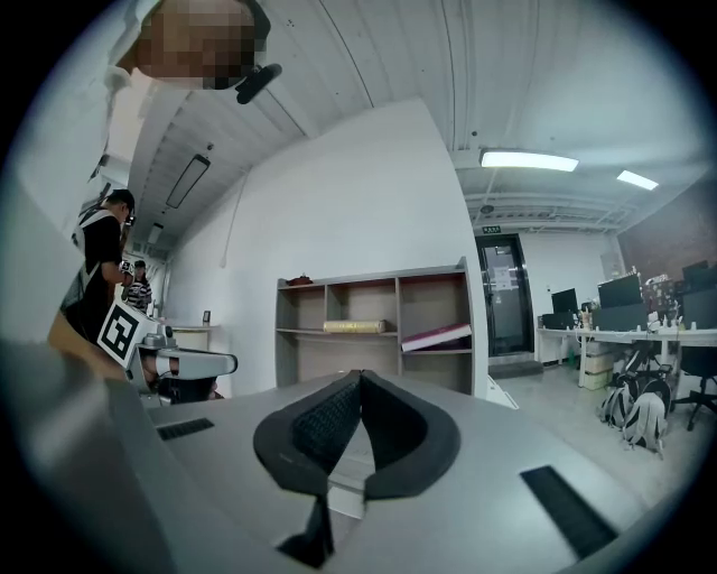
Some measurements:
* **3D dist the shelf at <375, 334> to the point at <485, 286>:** 11 feet
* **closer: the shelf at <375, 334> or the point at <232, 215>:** The shelf at <375, 334>
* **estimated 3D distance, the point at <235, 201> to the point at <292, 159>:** 3 feet
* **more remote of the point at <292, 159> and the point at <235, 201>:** The point at <235, 201>
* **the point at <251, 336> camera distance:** 3 feet
